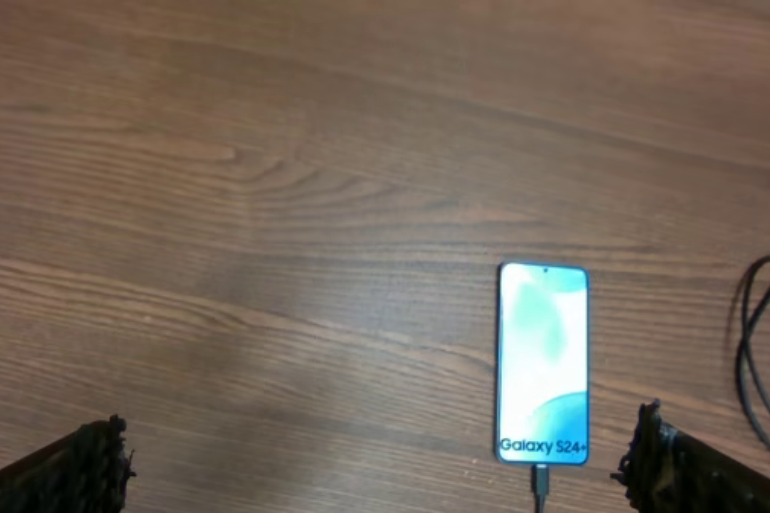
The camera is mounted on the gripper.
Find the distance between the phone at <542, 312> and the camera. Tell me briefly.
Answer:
The estimated depth of the phone at <542, 312> from the camera is 39.9 centimetres.
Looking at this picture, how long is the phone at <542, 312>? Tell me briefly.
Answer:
In real life, the phone at <542, 312> is about 15.6 centimetres long.
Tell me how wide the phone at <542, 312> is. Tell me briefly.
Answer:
A gripper closing on the phone at <542, 312> needs an opening of about 7.5 centimetres.
